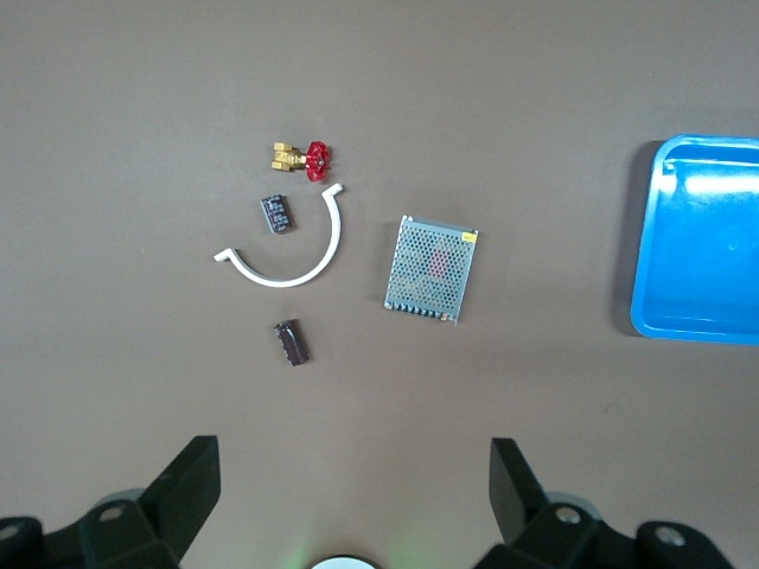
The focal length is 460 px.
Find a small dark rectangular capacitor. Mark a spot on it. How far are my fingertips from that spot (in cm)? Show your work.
Where the fingertips would meet: at (354, 463), depth: about 16.4 cm
Small dark rectangular capacitor: at (288, 332), depth: about 63.8 cm
Forward = object depth - fingertip depth = 63.8 - 16.4 = 47.4 cm
Right of the fingertips: about -12.1 cm
Down from the fingertips: about -0.3 cm
Distance = sqrt(forward^2 + right^2 + down^2) = sqrt(47.4^2 + (-12.1)^2 + (-0.3)^2) = 48.9 cm
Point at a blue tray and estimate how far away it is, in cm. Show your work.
Location: (696, 279)
Edge pixels: (694, 135), (694, 339)
Apparent span = 339 - 135 = 204 px
Actual span: about 26.3 cm
Depth = focal length * actual span / apparent span = 460 * 26.3 / 204 = 59.3 cm
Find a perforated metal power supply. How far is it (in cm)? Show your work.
Location: (433, 251)
Edge pixels: (421, 314), (440, 222)
Apparent span = sqrt((440 - 421)^2 + (314 - 222)^2) = 94 px
Actual span: about 12.4 cm
Depth = focal length * actual span / apparent span = 460 * 12.4 / 94 = 60.7 cm
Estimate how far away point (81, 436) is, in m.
0.697
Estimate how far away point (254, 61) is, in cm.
60.5
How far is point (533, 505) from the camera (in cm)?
11.4
